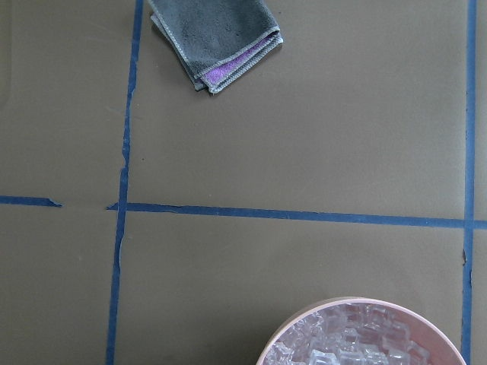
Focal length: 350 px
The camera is 41.4 cm above the work surface.
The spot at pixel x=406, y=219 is 0.0 cm above the work surface.
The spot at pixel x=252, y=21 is 1.6 cm above the work surface.
